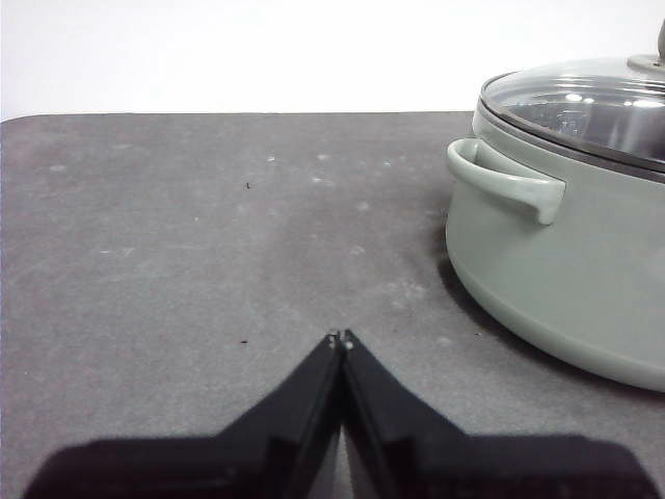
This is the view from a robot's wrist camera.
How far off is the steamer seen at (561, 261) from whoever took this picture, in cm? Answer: 24.9 cm
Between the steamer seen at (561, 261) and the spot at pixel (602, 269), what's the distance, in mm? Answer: 19 mm
